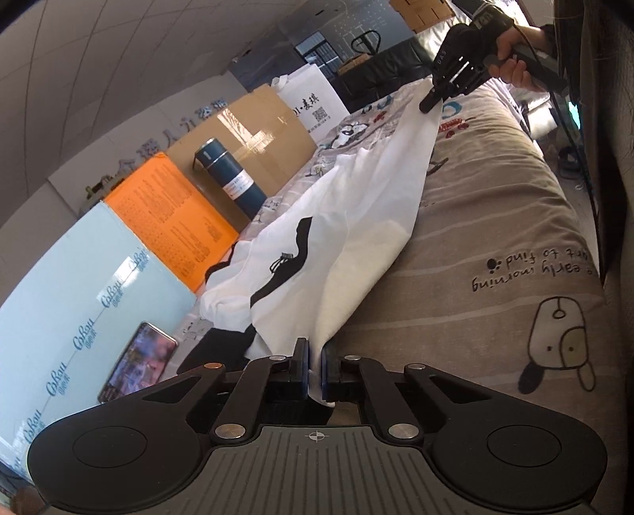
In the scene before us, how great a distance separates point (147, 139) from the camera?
383.0cm

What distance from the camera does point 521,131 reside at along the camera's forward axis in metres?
0.279

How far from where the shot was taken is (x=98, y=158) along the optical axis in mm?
3205

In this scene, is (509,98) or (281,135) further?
(281,135)

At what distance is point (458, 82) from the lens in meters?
0.298

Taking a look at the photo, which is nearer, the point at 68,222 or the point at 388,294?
the point at 388,294

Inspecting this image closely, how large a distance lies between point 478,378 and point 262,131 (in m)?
0.808

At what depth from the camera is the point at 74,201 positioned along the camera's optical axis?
9.596 ft

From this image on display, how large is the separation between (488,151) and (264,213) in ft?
1.487

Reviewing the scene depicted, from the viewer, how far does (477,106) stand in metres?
0.382

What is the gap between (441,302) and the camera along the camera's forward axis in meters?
0.187

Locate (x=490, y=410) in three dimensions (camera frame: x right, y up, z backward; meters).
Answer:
(0.044, -0.035, -0.061)

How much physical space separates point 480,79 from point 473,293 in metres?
0.309

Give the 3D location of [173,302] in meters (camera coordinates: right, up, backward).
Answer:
(-0.267, -0.055, -0.504)

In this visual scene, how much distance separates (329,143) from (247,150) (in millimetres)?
235

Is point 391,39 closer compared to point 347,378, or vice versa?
point 347,378

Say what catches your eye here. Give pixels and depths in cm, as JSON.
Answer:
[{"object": "phone", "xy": [137, 361], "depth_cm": 38.9}]

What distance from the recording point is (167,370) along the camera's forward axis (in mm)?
395
